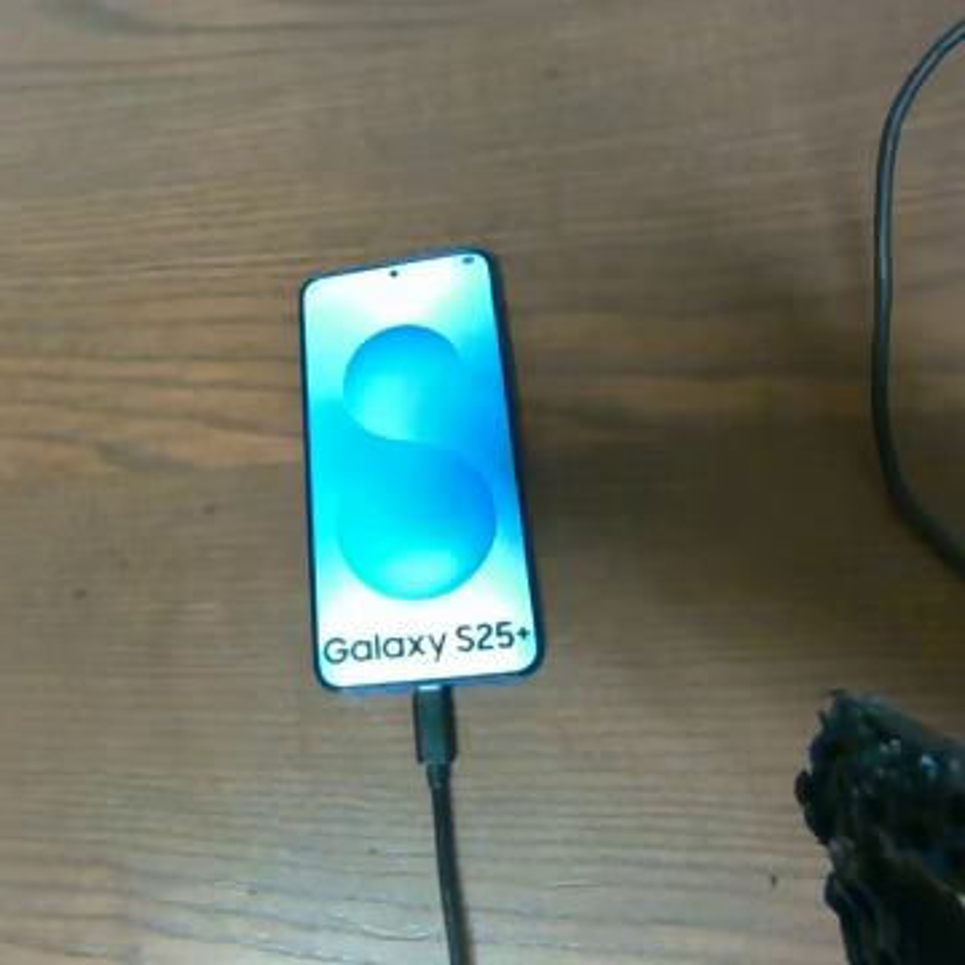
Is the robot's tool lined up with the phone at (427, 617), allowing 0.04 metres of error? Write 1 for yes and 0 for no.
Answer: 0
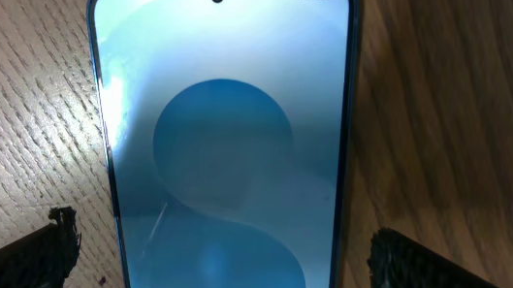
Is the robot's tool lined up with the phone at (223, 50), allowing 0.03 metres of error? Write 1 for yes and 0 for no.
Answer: 0
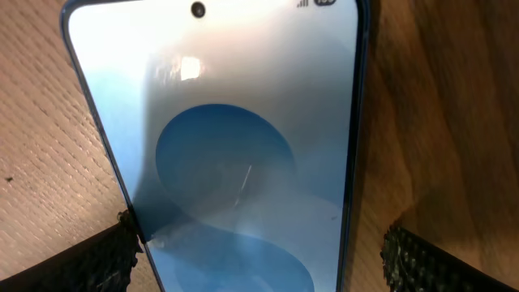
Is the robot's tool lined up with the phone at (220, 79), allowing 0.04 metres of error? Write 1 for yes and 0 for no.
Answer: 0
